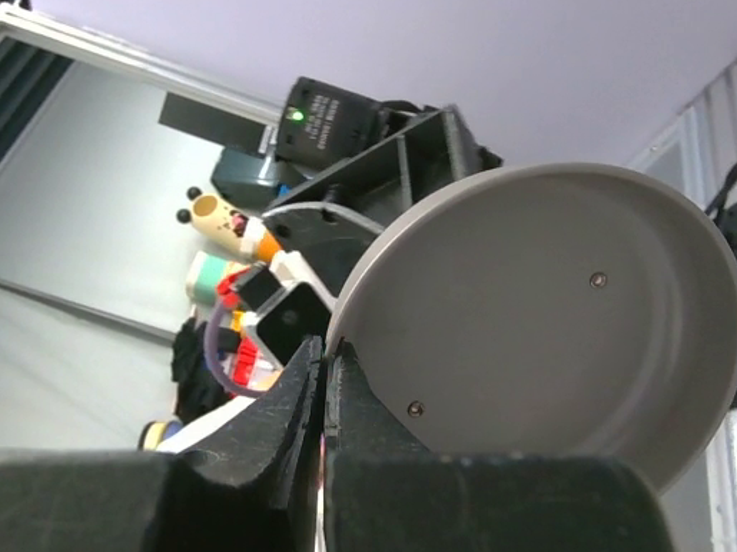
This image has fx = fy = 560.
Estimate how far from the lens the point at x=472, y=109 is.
Approximately 31in.
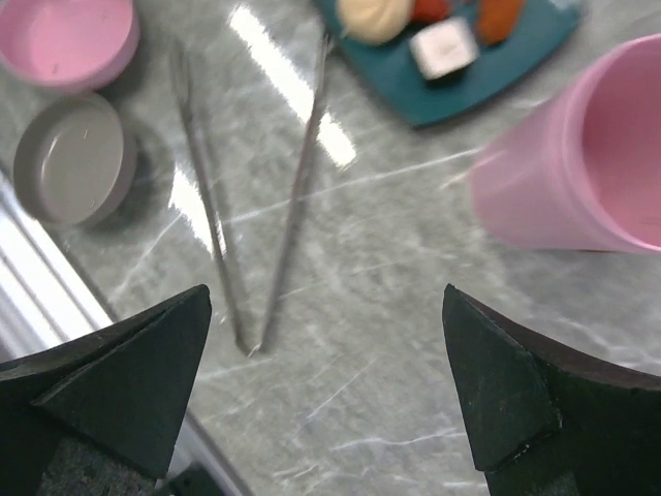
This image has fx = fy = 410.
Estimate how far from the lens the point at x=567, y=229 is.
Approximately 9in.
